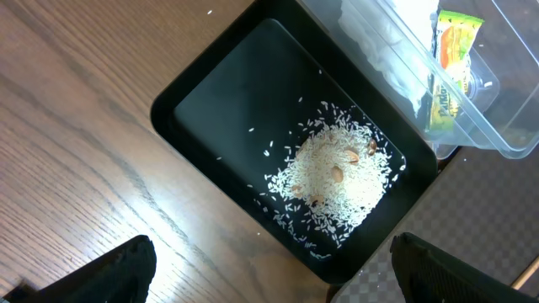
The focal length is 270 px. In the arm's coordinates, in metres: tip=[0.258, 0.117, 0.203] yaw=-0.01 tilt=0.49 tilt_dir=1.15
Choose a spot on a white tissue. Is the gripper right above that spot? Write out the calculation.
White tissue: at (393, 57)
Where the gripper would land: (230, 180)
Error right in the image ~ 0.166 m
Error up in the image ~ 0.131 m
Image right, in the arm's axes = (cos(yaw), sin(yaw)) = (cos(-0.01), sin(-0.01)) = (1.000, -0.010)
Image up, in the arm's axes = (-sin(yaw), cos(yaw)) = (0.010, 1.000)
Move = error right * image right + error up * image up = 0.166 * (1.000, -0.010) + 0.131 * (0.010, 1.000) = (0.167, 0.129) m
New position = tip + move = (0.258, 0.117) + (0.167, 0.129) = (0.425, 0.246) m
Length of the move = sqrt(0.167**2 + 0.129**2) = 0.211 m
Lined up (within 0.02 m)? 0.211 >= 0.02, so no
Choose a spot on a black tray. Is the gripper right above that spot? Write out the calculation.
Black tray: at (274, 62)
Where the gripper would land: (230, 180)
Error right in the image ~ 0.048 m
Error up in the image ~ 0.131 m
Image right, in the arm's axes = (cos(yaw), sin(yaw)) = (cos(-0.01), sin(-0.01)) = (1.000, -0.010)
Image up, in the arm's axes = (-sin(yaw), cos(yaw)) = (0.010, 1.000)
Move = error right * image right + error up * image up = 0.048 * (1.000, -0.010) + 0.131 * (0.010, 1.000) = (0.049, 0.131) m
New position = tip + move = (0.258, 0.117) + (0.049, 0.131) = (0.307, 0.248) m
Length of the move = sqrt(0.049**2 + 0.131**2) = 0.140 m
Lined up (within 0.02 m)? 0.140 >= 0.02, so no
